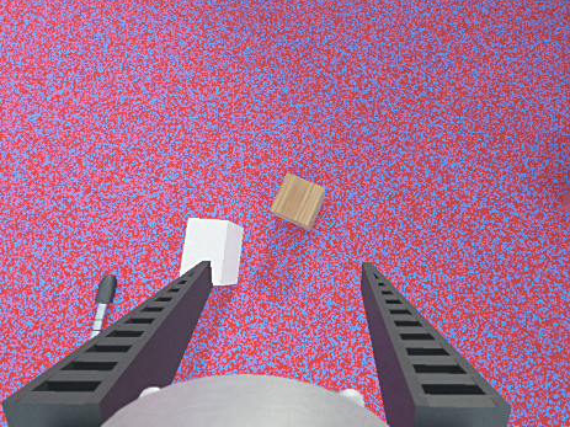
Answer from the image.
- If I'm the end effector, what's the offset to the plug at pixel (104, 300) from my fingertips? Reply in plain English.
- Should be 15.0 cm to the left, 8.2 cm down and 10.2 cm forward.
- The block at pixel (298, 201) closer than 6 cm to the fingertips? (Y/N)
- N
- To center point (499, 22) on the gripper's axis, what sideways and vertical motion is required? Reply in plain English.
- 18.3 cm to the right and 13.3 cm up.
